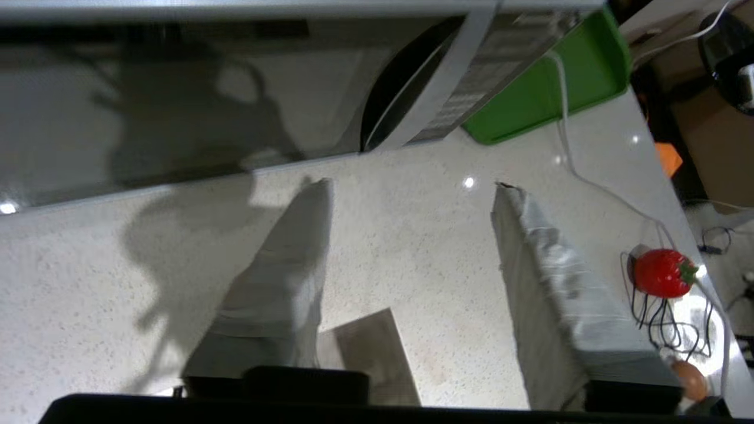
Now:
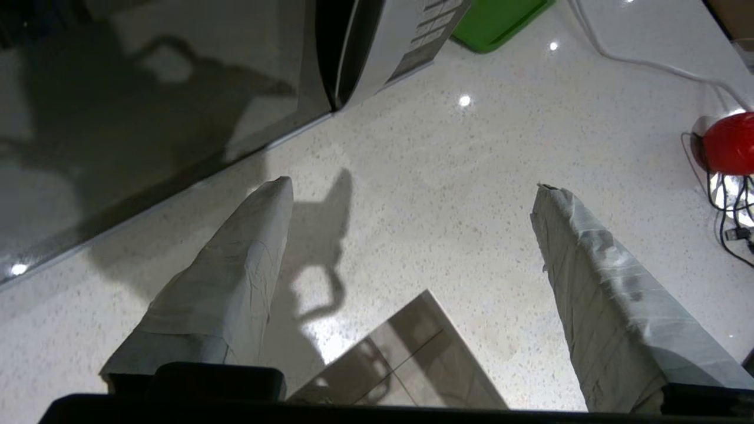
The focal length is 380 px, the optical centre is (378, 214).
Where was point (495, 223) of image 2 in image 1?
[456, 274]
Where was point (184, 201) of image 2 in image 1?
[230, 182]
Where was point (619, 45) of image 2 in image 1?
[589, 170]
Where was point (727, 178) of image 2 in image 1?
[649, 296]
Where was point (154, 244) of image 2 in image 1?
[198, 206]
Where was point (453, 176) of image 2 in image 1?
[434, 229]
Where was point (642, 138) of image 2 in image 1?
[590, 245]
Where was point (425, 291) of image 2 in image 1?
[388, 308]
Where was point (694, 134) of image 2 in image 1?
[631, 256]
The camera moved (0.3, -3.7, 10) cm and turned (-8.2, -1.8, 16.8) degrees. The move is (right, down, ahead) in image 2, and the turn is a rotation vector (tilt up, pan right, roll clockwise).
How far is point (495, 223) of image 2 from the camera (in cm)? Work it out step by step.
Match in image 1: (456, 274)
Lens distortion: small
Without the rotation = (456, 274) rotated by (8.2, 1.8, -16.8) degrees = (474, 193)
Shift in y = 193 − 223 = -30 px
Pixels from centre = 193 − 214 = -21 px
Depth = (focal length × move down − pixels from centre × move ahead) / shift = (380 × (-3.7) − (-21) × 10) / (-30) = (-1406 − (-210)) / (-30) = -1196 / (-30) = 39.9 cm
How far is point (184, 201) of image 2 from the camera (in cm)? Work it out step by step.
Match in image 1: (230, 182)
Lens distortion: small
Without the rotation = (230, 182) rotated by (8.2, 1.8, -16.8) degrees = (231, 171)
Shift in x = 231 − 184 = 47 px
Pixels from centre = 231 − 378 = -147 px
Depth = (focal length × move right − pixels from centre × move ahead) / shift = (380 × 0.3 − (-147) × 10) / 47 = (114 − (-1470)) / 47 = 1584 / 47 = 33.7 cm
